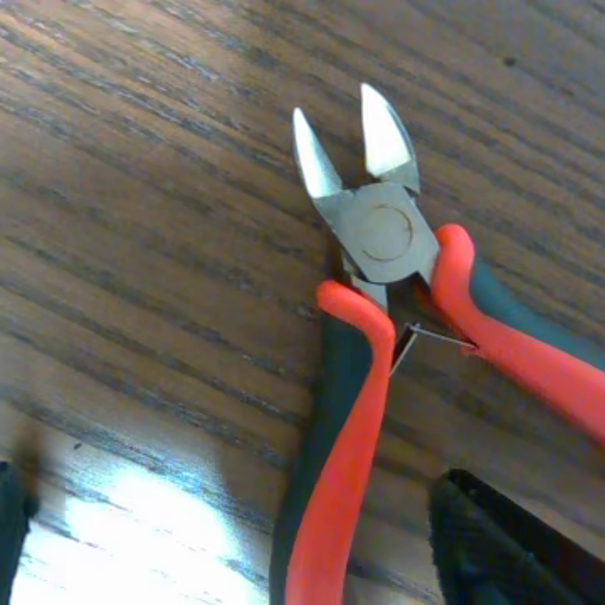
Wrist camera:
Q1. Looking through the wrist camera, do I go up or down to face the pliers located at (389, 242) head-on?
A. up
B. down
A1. A

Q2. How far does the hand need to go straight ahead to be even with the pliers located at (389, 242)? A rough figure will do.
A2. 0.01 m

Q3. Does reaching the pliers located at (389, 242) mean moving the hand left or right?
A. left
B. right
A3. B

